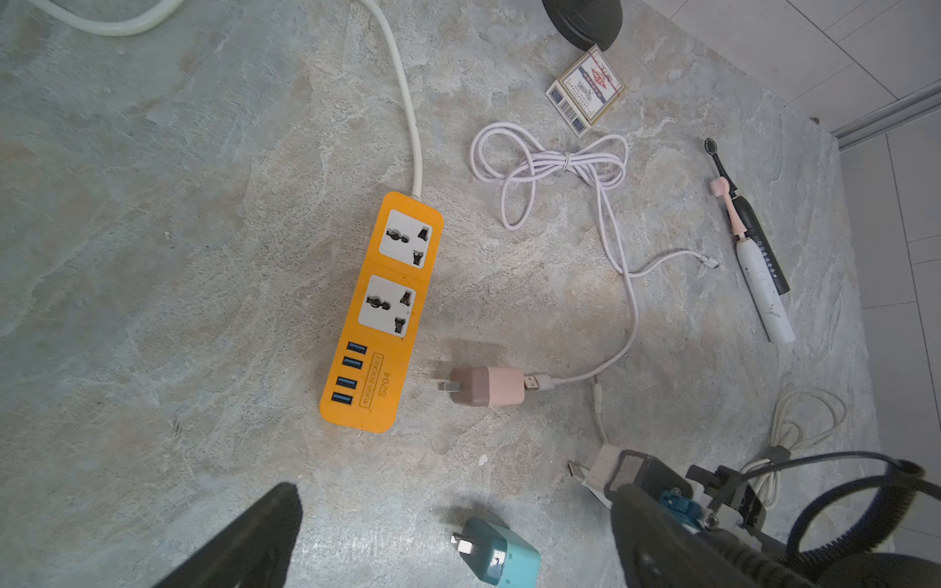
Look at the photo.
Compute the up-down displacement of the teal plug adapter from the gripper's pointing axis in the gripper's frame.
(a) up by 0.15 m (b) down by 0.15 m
b

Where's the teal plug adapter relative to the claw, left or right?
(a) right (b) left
a

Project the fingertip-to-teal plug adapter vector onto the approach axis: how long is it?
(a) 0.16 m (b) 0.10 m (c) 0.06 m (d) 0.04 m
c

